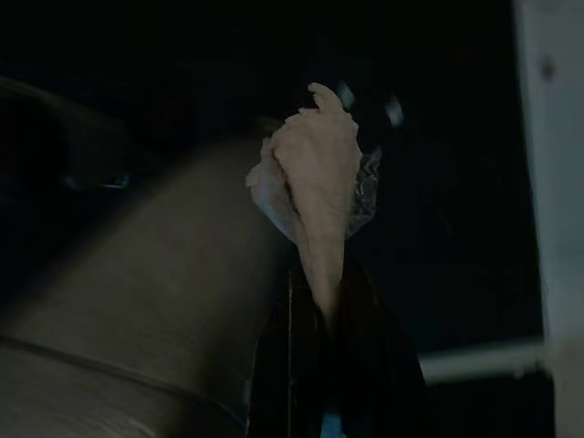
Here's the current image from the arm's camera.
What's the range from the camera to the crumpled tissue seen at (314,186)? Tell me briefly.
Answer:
The depth is 0.089 m.
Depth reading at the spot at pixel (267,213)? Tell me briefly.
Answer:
It's 0.100 m away.
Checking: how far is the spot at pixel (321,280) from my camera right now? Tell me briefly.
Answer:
The camera is 0.080 m from the spot at pixel (321,280).
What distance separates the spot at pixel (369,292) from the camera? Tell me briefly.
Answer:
The depth is 0.078 m.
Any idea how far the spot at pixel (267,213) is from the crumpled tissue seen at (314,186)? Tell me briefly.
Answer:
It comes to 0.018 m.
